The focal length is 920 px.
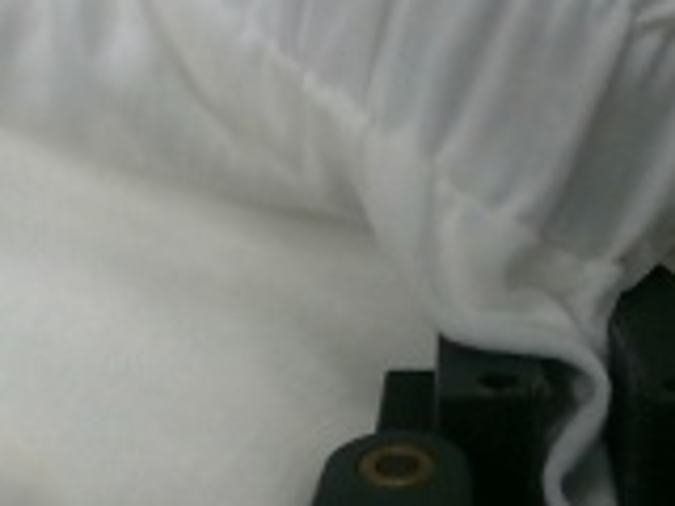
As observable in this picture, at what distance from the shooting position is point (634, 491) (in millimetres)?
74

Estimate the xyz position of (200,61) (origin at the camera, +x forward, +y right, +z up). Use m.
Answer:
(0.117, -0.016, 0.023)

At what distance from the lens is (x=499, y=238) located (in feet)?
0.314

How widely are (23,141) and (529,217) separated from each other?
77 mm

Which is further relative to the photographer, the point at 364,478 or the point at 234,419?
the point at 234,419

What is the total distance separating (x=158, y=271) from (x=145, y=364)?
0.013m

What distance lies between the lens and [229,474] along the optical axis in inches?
4.49

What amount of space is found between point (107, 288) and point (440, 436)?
6.1 cm

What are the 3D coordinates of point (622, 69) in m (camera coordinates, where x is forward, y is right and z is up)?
(0.097, 0.031, 0.020)

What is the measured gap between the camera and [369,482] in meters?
0.068

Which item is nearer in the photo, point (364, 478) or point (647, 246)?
point (364, 478)

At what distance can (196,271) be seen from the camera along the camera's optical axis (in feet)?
0.405

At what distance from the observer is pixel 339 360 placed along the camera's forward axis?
0.116m

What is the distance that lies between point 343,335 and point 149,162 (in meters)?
0.036

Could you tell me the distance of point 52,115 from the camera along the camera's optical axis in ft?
0.432

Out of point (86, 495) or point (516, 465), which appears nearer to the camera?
point (516, 465)

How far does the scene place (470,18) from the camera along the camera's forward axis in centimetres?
9.9

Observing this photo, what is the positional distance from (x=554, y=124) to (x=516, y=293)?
0.061ft

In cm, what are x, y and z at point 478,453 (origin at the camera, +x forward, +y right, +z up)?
(7.7, 1.2, -1.7)

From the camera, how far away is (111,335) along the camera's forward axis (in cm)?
12.1
